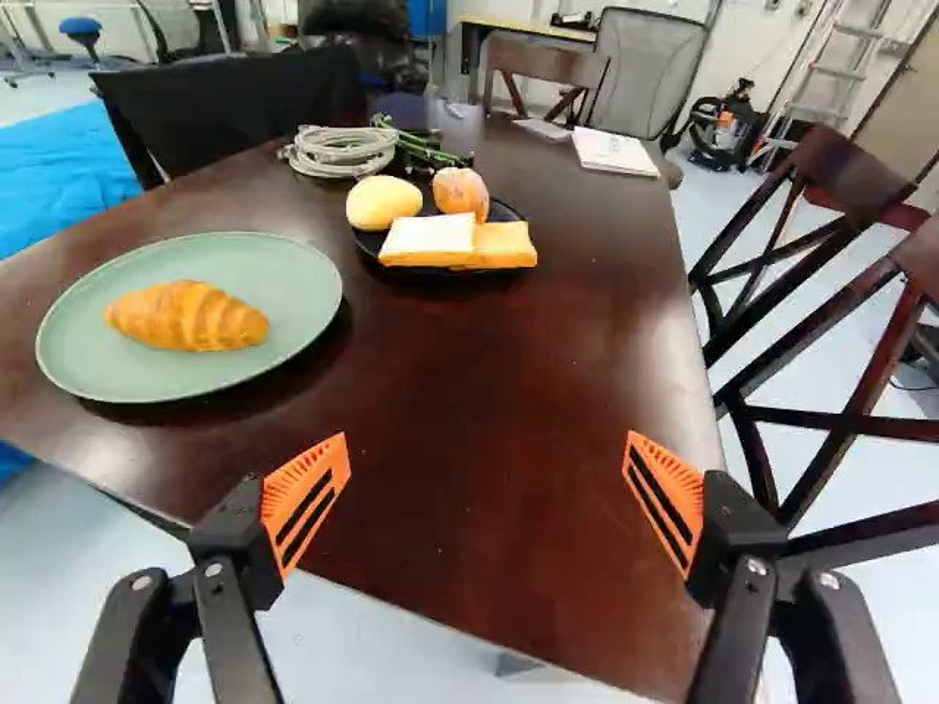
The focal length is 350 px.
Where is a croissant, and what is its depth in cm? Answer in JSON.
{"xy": [190, 316], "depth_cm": 28.6}
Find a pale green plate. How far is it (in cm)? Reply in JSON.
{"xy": [302, 299], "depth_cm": 35.1}
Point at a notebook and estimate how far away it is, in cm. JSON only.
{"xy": [616, 151], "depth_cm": 82.7}
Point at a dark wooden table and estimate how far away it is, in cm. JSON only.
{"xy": [501, 442], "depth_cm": 28.2}
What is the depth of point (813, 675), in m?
0.09
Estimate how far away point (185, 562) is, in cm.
78.7
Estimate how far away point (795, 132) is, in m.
3.44
